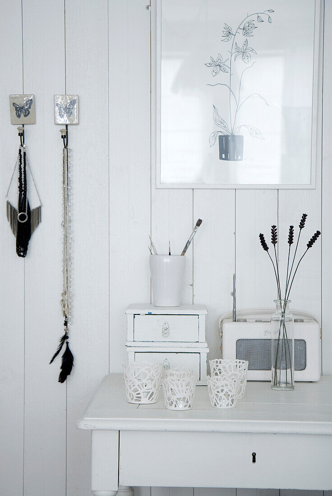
From the camera, how far is the point at (138, 47)? -> The scene depth at the point at (138, 47) is 2.03 m.
Depth estimate for the retro radio, please. -> The retro radio lies at roughly 1.89 m from the camera.
I'd like the distance from the camera to the white ceramic cup at (167, 278). -> The white ceramic cup at (167, 278) lies at roughly 1.92 m from the camera.
For the log: distance between the clear glass vase at (282, 347) and the white ceramic cup at (167, 278)? -> In the real scene, the clear glass vase at (282, 347) and the white ceramic cup at (167, 278) are separated by 0.34 m, point to point.
Camera-to-distressed white drawer box at (168, 336) range? -> From where the picture was taken, the distressed white drawer box at (168, 336) is about 1.88 m away.
Could you estimate how far the clear glass vase is from the camera? -> By my estimate, the clear glass vase is 1.81 m from the camera.
Range to the point at (223, 38)? -> The camera is separated from the point at (223, 38) by 2.00 m.
